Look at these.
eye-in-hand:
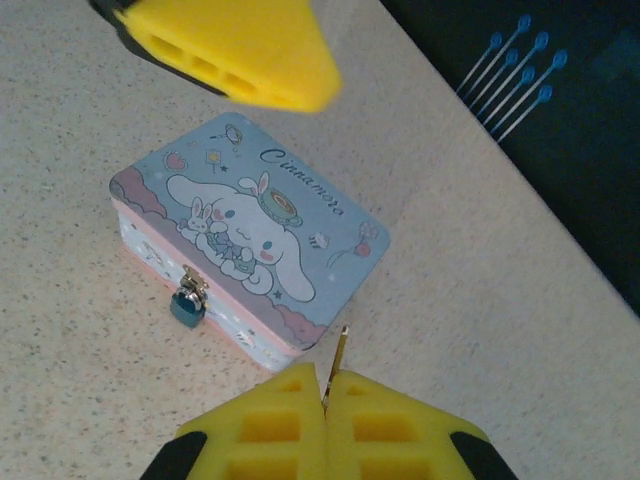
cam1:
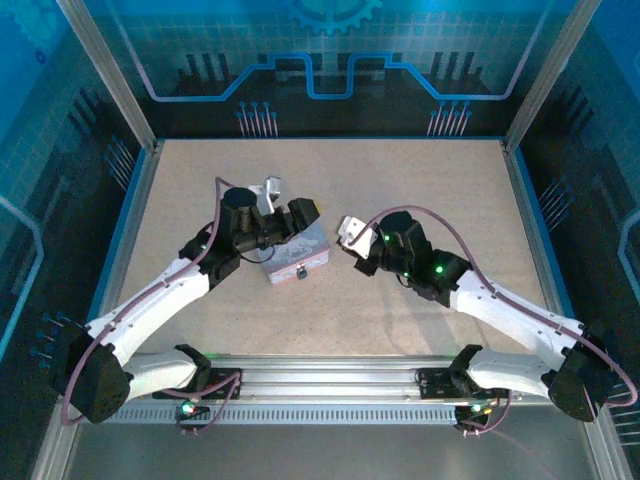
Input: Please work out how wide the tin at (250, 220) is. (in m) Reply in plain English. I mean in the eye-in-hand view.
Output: That'd be about 0.174 metres.
